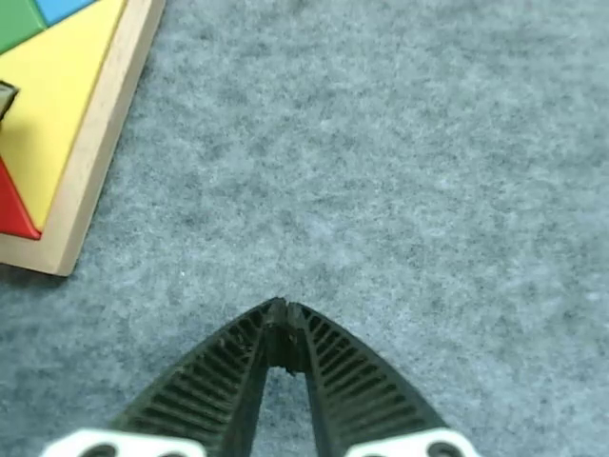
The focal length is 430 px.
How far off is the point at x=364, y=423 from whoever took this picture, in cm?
8.1 centimeters.
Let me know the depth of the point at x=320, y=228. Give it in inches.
5.7 inches.
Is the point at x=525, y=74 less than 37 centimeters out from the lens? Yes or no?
Yes.
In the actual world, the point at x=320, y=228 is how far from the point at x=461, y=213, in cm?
4.8 centimeters.
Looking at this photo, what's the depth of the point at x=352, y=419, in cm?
8.2 centimeters.
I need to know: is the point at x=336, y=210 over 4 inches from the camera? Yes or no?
Yes.
